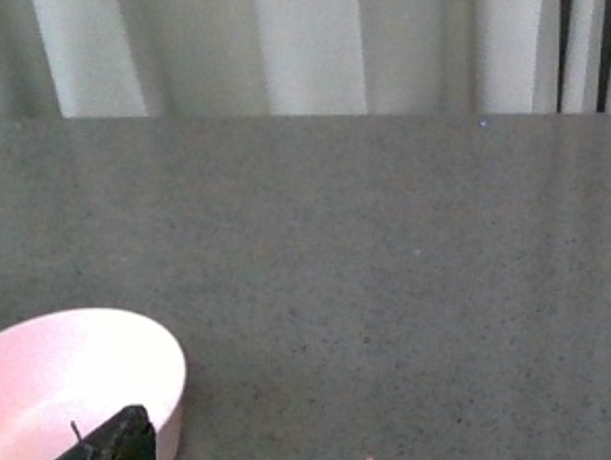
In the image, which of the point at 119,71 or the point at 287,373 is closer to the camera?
the point at 287,373

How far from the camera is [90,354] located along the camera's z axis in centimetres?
43.7

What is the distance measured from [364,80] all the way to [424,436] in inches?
14.05

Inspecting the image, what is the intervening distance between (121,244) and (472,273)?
233 millimetres

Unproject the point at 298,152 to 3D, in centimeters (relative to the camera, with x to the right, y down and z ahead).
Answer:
(-0.4, -6.0, 66.2)

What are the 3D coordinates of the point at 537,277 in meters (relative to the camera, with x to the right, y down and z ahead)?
(0.142, 0.029, 0.494)

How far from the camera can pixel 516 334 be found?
17.83 inches

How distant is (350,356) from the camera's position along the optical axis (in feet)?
1.477

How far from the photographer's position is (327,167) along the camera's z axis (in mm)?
638

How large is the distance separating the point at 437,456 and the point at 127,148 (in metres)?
0.403

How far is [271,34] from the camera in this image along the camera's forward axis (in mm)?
682

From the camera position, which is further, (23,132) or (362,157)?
(23,132)

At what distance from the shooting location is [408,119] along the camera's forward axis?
70.3 centimetres

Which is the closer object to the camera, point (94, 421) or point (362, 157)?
point (94, 421)

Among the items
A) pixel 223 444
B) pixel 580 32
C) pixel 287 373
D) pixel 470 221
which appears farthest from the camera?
pixel 580 32

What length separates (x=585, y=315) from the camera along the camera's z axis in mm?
461

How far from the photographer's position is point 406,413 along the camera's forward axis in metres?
0.411

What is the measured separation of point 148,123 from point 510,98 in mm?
306

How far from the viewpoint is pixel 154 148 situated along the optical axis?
2.251 ft

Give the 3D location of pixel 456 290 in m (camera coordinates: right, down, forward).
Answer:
(0.091, 0.036, 0.492)

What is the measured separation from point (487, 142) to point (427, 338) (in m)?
0.249

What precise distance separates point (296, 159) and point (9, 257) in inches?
8.43

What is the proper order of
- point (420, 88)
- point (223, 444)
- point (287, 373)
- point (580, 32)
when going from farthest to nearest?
point (420, 88)
point (580, 32)
point (287, 373)
point (223, 444)
